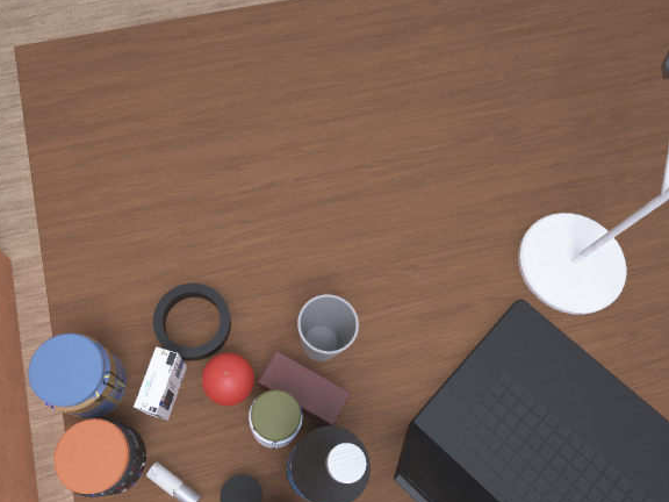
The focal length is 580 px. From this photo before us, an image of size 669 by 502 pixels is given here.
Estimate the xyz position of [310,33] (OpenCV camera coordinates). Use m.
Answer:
(-0.041, -0.354, 0.975)

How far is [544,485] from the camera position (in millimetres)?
735

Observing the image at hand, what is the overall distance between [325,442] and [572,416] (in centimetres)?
40.6

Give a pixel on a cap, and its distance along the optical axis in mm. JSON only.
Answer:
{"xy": [241, 496], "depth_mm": 684}

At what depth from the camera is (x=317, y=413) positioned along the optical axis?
2.330 feet

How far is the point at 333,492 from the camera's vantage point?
0.510 m

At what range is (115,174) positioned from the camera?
0.843 meters

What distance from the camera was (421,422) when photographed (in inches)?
29.44

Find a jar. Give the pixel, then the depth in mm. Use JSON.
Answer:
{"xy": [100, 457], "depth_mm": 610}

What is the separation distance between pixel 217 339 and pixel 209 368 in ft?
0.174

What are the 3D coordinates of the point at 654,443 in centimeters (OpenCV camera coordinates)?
(41.2, 25.0, 77.2)

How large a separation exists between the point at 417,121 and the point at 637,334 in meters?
0.441

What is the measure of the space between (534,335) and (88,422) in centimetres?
58.3

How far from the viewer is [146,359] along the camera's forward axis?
0.749m

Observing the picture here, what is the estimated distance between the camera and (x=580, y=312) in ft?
2.723

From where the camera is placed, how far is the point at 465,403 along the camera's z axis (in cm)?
76.3

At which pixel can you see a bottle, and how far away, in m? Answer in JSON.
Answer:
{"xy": [338, 466], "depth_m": 0.443}
